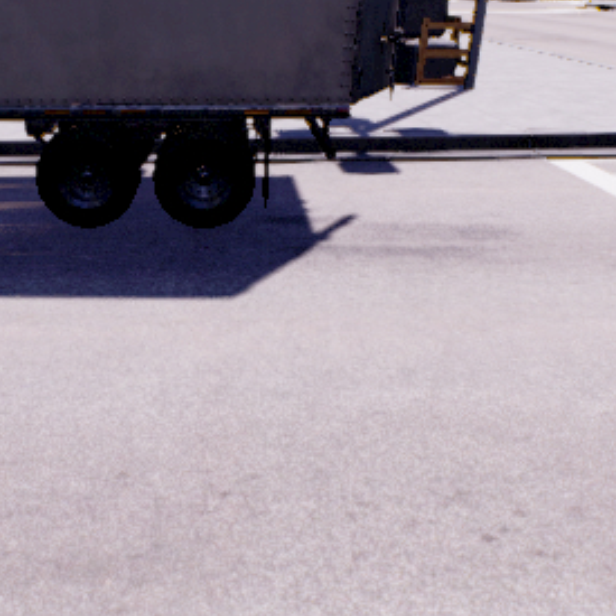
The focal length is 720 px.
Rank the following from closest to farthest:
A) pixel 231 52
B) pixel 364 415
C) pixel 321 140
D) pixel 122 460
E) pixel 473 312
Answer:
pixel 122 460 → pixel 364 415 → pixel 473 312 → pixel 231 52 → pixel 321 140

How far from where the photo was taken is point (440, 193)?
30.3 ft

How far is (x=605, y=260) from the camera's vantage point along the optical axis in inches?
290

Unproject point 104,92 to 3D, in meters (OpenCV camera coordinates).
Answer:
(-2.07, -2.17, 6.93)

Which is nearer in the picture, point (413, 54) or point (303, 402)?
point (303, 402)

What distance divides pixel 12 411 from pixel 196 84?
4.05 metres

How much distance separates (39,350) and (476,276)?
3.91 metres

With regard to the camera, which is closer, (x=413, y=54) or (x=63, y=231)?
(x=63, y=231)

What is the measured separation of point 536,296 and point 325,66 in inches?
115

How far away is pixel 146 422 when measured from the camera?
14.2 feet

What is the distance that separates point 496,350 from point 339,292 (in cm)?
139

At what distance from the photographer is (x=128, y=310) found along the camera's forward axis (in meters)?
5.71

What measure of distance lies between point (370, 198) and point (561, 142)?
13.1 ft

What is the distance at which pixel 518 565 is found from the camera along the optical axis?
359cm

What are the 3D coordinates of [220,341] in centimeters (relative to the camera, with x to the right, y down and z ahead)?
(-68, 25, 534)

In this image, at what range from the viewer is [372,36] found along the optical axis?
752 centimetres

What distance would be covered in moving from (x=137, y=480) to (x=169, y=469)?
195 millimetres

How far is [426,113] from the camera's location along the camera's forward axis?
1281 cm

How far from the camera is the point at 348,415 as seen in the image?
4589 mm

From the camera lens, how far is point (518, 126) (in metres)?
11.9

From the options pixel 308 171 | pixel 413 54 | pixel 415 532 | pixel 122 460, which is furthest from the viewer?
pixel 413 54

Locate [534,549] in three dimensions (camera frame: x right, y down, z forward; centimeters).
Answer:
(102, 114, 369)
